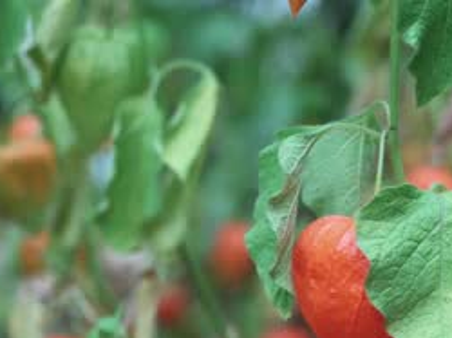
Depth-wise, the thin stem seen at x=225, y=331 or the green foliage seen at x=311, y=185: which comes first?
The green foliage.
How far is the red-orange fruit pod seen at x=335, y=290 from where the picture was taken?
64 centimetres.
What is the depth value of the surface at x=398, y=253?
63 centimetres.
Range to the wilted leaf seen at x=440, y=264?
64 centimetres.
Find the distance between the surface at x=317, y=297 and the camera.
65 centimetres.
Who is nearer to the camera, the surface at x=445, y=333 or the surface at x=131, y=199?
The surface at x=445, y=333.
